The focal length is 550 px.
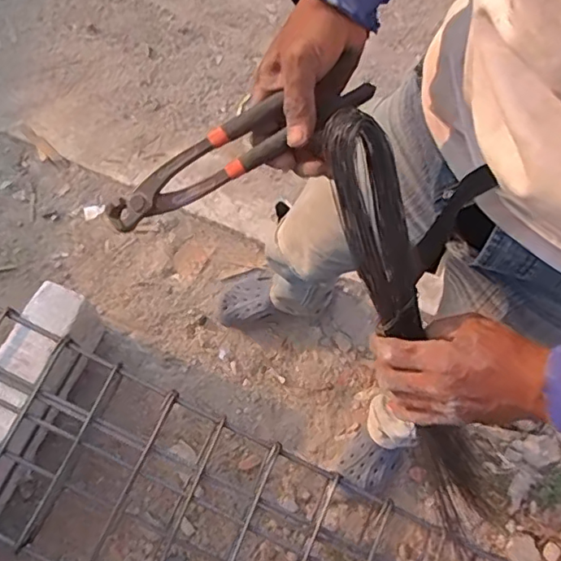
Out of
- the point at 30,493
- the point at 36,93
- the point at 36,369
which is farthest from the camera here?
the point at 36,93

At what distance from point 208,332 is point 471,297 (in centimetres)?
75.4

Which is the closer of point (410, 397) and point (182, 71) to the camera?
point (410, 397)

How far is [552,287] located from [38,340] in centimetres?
84.9

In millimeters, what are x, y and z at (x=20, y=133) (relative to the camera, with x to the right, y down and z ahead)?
(-647, -363, 1357)

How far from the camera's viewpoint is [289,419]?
1196 millimetres

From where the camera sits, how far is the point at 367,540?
3.535ft

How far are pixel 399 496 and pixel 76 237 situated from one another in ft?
3.033

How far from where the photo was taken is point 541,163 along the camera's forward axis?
1.174ft

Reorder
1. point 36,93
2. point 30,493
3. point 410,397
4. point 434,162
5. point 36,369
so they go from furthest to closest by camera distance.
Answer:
point 36,93 → point 30,493 → point 36,369 → point 434,162 → point 410,397

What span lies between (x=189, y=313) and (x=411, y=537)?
2.173 feet

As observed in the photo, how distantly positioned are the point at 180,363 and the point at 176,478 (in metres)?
0.241

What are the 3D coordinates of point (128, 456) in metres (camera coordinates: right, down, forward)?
(-0.318, 0.369, 1.136)

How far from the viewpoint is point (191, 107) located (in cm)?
143.4

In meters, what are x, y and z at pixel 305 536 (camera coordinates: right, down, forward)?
(0.048, 0.506, 1.086)

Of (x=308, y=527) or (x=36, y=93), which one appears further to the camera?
(x=36, y=93)

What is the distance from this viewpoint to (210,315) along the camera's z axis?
1260 millimetres

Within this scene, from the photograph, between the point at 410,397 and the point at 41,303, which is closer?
the point at 410,397

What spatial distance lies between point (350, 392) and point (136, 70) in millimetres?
988

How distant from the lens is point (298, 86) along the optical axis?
395 mm

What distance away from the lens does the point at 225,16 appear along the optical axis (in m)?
1.568

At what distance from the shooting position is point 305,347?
1.248 m

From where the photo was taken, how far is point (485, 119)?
1.310 feet
